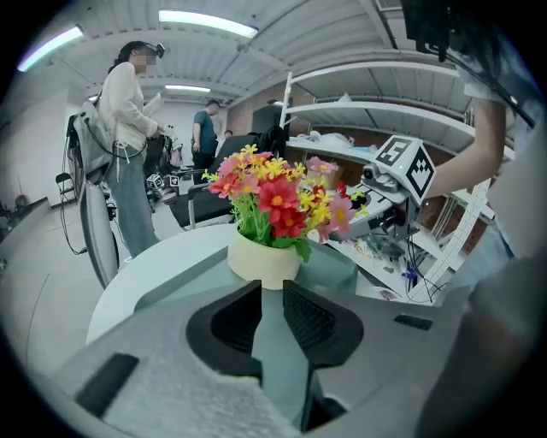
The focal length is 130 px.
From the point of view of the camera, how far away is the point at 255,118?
7.172 ft

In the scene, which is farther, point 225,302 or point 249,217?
point 249,217

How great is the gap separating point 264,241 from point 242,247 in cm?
3.3

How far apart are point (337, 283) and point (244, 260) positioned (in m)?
0.175

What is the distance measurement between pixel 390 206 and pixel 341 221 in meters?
0.102

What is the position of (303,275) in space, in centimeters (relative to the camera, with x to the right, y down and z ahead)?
(5.7, 10.6, 22.6)

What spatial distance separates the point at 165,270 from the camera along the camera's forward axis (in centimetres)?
17.3

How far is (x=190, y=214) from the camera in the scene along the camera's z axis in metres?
0.693

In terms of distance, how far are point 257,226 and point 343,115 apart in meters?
1.592

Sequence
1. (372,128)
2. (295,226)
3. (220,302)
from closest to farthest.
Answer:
(220,302) < (295,226) < (372,128)

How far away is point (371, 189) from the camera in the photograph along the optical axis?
0.591ft

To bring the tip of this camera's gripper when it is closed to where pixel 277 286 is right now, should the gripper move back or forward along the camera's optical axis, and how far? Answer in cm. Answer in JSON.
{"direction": "forward", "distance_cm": 7.1}

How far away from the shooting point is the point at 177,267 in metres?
0.186

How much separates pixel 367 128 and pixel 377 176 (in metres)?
1.677

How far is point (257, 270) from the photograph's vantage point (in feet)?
0.567

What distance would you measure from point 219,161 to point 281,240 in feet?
3.742

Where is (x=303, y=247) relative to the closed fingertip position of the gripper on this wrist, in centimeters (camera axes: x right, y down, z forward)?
(3.4, -1.3, 6.2)

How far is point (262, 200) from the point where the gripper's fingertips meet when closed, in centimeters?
7.0

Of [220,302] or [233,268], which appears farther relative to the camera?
[233,268]

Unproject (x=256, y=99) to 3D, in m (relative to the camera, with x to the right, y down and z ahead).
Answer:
(-0.450, -3.215, 2.758)

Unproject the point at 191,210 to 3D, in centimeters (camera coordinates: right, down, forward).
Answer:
(-48.3, -4.3, 69.0)

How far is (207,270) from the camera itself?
0.200m

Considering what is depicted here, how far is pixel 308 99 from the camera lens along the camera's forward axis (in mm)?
1654

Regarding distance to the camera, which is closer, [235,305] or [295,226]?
[235,305]

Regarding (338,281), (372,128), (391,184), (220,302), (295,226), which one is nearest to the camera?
(220,302)

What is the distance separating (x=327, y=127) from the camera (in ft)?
5.042

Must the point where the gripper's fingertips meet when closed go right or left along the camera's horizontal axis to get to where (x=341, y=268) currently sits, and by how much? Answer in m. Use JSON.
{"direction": "right", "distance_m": 0.138}
